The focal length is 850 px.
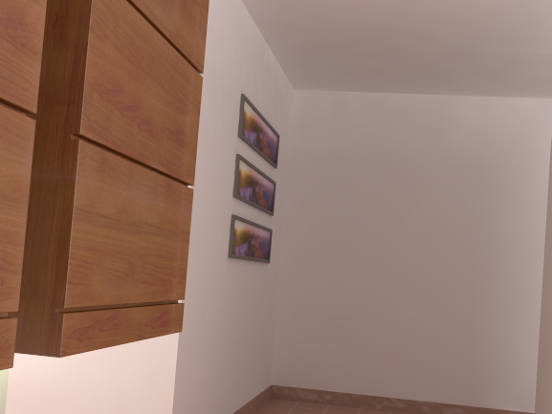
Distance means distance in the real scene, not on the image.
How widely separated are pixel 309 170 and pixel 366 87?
80cm

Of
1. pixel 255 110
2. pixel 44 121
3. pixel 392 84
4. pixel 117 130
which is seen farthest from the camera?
pixel 392 84

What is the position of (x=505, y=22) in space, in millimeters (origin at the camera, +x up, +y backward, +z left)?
(1034, -4857, -1284)

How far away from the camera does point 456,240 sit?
6665 mm

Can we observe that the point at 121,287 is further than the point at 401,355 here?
No

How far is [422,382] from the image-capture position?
6.61 meters

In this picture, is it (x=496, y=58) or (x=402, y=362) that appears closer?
(x=496, y=58)

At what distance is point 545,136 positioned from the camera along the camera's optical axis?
6634mm

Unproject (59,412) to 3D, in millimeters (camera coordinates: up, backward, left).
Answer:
(-968, -3925, 1017)

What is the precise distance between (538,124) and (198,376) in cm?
368

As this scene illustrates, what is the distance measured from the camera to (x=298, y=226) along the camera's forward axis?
6863 mm

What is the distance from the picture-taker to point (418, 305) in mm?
6662

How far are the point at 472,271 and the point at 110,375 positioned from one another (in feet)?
11.7

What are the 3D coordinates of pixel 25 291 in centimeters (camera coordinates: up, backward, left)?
(-16, -163, 49)

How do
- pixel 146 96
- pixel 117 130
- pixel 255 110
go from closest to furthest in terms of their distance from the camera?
1. pixel 117 130
2. pixel 146 96
3. pixel 255 110

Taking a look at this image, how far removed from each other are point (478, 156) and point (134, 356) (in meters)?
3.74

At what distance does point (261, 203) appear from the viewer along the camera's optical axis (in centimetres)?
576

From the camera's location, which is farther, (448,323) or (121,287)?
(448,323)

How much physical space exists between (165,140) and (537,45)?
367 centimetres

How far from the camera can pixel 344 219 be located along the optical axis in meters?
6.81

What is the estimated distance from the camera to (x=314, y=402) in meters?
6.71

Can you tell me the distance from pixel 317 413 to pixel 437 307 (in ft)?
4.22

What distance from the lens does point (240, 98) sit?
490cm
